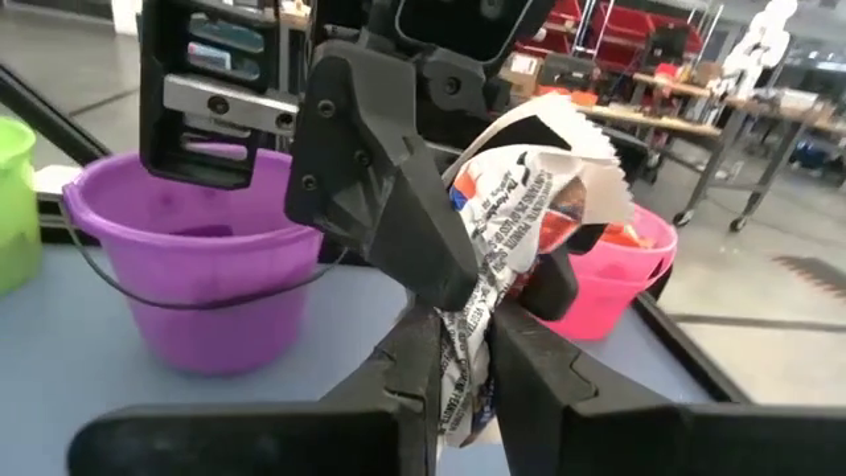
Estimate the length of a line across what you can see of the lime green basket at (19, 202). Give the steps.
True span ≈ 13.5 cm
Edge pixels: (21, 123), (21, 284)
Span in pixels = 284 - 123 = 161 px
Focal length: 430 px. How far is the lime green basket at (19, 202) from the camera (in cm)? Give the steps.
Depth = focal length * true span / span in pixels = 430 * 13.5 / 161 = 36.1 cm
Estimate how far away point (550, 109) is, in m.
0.116
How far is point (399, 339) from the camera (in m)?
0.079
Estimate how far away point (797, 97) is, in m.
3.043
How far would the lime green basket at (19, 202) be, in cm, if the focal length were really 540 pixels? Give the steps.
Depth = focal length * true span / span in pixels = 540 * 13.5 / 161 = 45.3 cm
